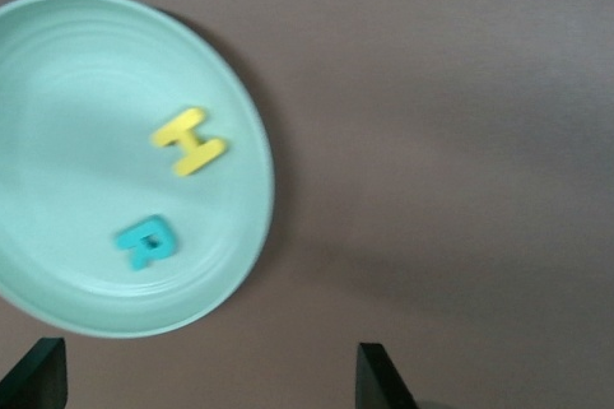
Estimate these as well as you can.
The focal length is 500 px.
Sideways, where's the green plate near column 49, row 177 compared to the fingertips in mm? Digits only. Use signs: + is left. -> +108
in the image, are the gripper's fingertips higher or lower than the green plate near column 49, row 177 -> lower
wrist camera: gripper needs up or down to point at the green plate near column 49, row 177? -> up
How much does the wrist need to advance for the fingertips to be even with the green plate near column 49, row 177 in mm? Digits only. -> 140
